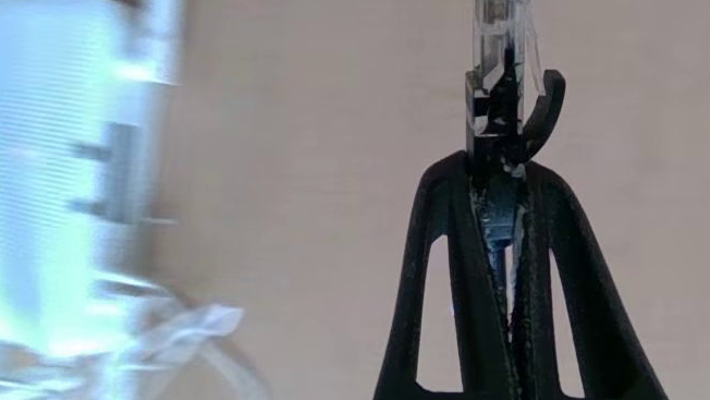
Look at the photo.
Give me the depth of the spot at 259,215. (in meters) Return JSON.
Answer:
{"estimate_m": 0.379}
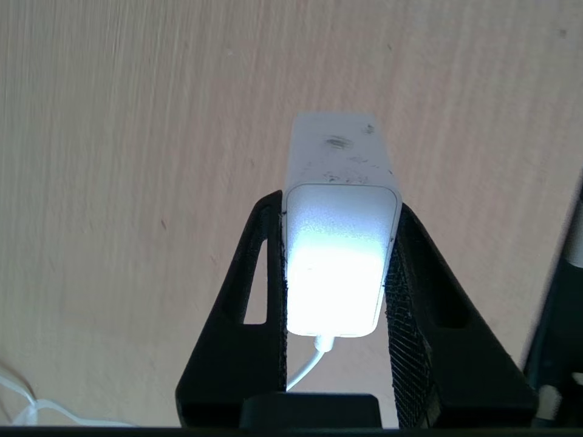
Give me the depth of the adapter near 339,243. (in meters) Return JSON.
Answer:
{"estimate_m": 0.099}
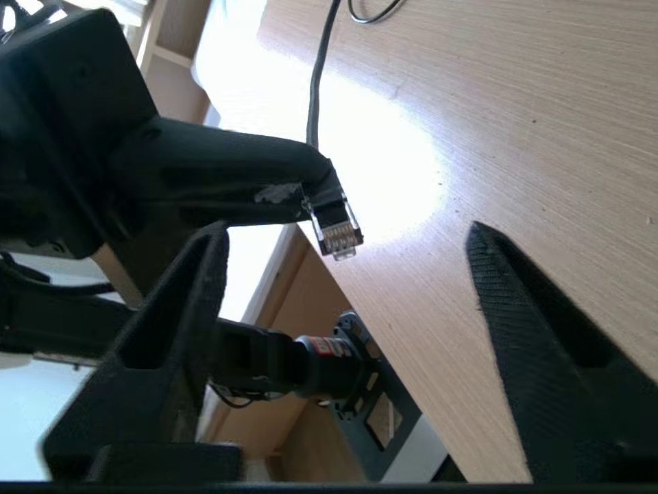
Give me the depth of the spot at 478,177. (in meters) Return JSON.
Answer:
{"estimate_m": 0.398}
